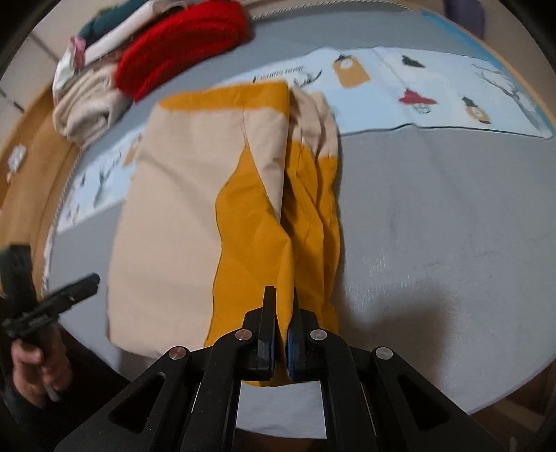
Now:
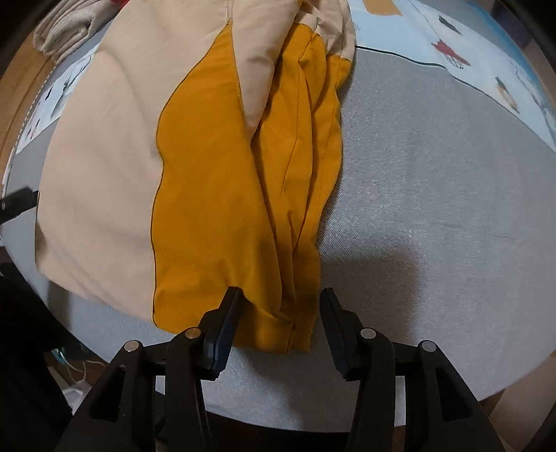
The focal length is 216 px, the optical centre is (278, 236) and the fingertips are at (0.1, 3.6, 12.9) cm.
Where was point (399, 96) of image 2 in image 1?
[379, 173]
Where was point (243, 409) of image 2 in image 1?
[298, 425]
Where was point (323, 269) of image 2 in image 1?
[340, 323]
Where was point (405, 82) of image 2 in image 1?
[381, 157]
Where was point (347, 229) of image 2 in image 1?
[352, 288]
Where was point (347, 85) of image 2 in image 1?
[338, 178]
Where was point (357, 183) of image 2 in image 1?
[354, 256]
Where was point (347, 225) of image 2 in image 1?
[352, 285]
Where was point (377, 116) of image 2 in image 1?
[363, 199]
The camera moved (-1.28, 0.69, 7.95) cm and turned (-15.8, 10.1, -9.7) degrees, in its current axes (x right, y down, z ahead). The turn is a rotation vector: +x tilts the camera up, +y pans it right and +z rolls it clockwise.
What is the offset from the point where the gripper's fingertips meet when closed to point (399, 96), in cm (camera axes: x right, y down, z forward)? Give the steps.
Same point in image 1: (379, 173)
Lens distortion: too large to triangulate
Depth by eye: about 13.6 cm
Right of the camera: about 10.6 cm
Down from the camera: about -12.3 cm
Offset = (right, down, depth) - fingertips = (10.6, -12.3, 13.6) - (0.1, 3.6, 12.9) = (10.5, -15.9, 0.7) cm
Between the fingers? no
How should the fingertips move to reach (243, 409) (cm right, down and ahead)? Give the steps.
Same point in image 1: (298, 425)
Lens distortion: too large to triangulate
Depth by eye: about 14.2 cm
Right of the camera: about -3.1 cm
Down from the camera: about 15.2 cm
Offset = (right, down, depth) - fingertips = (-3.1, 15.2, 14.2) - (0.1, 3.6, 12.9) = (-3.2, 11.6, 1.3) cm
Between the fingers? no
